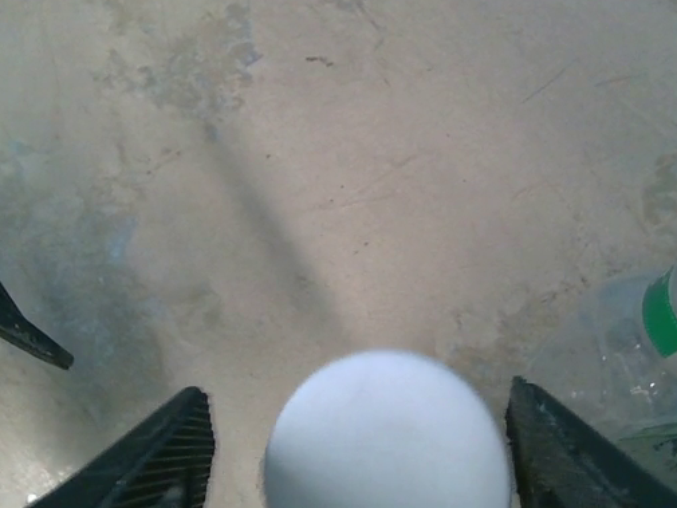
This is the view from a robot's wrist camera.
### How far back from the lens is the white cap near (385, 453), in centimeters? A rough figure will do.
8

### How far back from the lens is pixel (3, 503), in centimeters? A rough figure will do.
27

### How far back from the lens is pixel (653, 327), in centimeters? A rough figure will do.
17

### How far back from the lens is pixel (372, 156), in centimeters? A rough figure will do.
35

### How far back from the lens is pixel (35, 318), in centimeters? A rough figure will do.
32

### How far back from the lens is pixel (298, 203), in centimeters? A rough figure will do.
34

